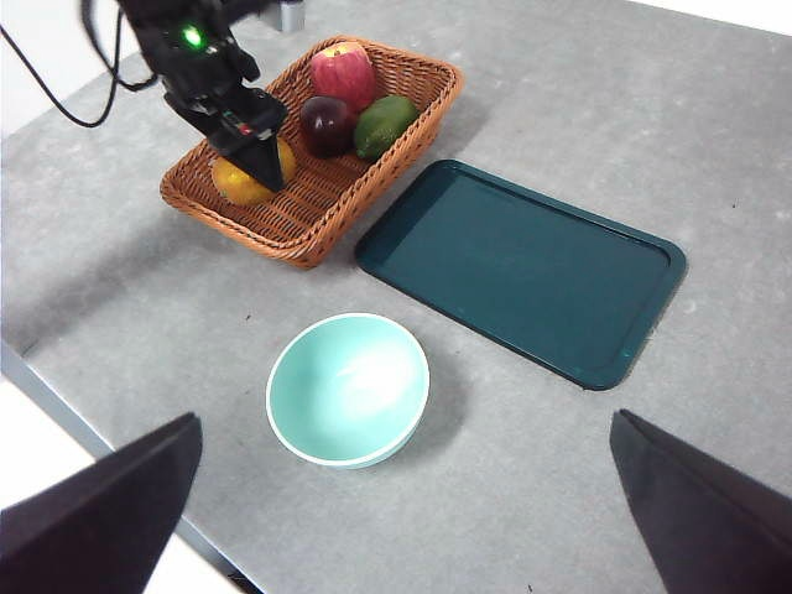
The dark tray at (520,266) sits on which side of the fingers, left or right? right
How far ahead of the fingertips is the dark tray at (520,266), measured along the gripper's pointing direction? 14.8 inches
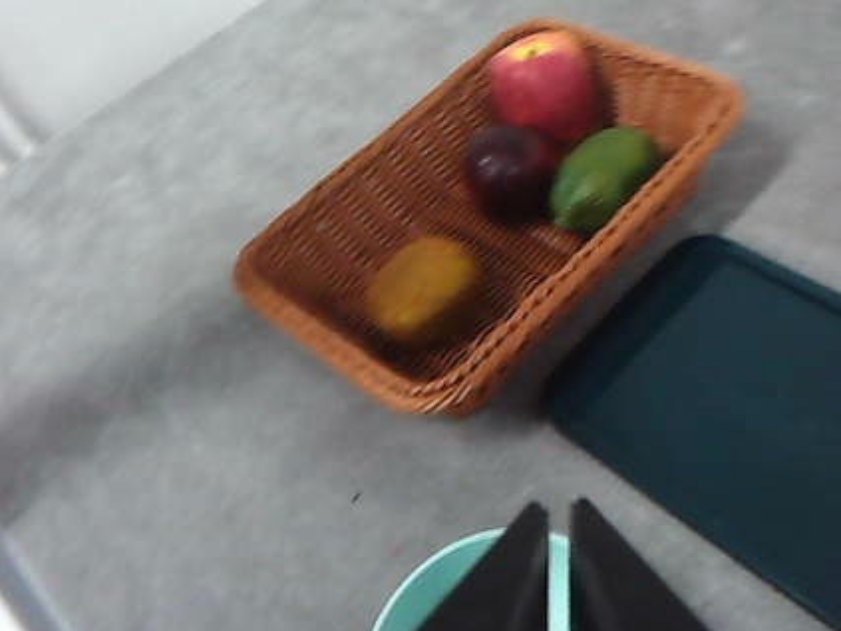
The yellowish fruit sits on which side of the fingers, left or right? left
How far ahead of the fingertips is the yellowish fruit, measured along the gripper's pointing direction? 14.8 inches
